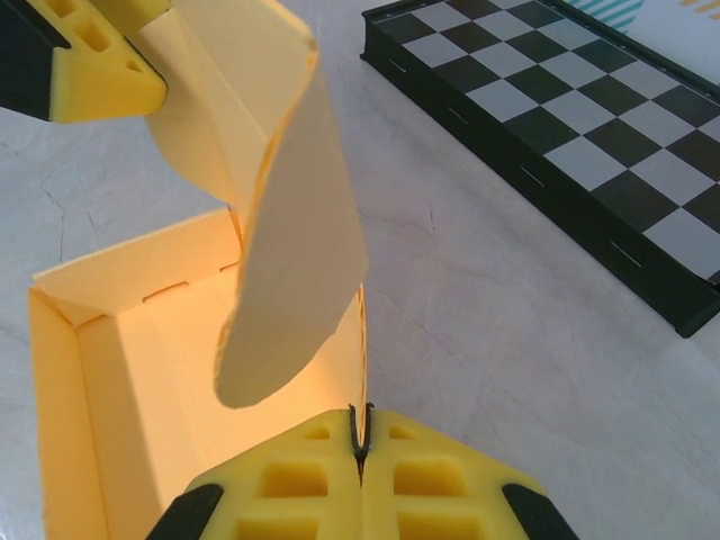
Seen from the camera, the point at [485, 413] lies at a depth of 0.238m.
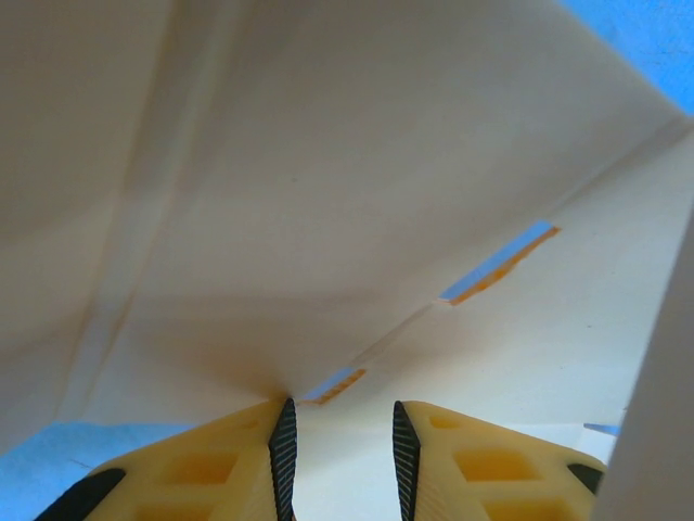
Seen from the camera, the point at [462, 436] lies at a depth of 0.075m.
